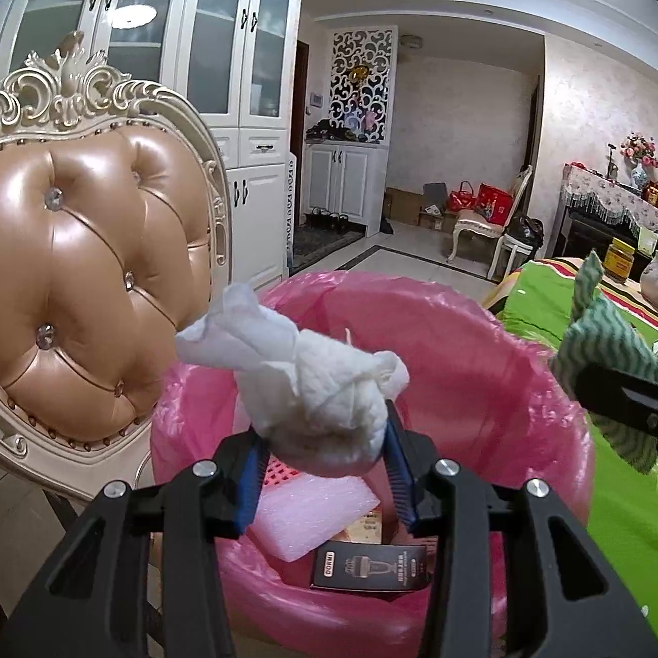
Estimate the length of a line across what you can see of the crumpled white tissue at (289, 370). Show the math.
Physical span ≈ 3.7 cm
Endpoints: (260, 436), (308, 329)
Span in the image = √((308 - 260)² + (436 - 329)²) = 117 px
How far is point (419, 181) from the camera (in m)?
3.570
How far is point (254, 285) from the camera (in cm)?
180.5
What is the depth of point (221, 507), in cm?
6.6
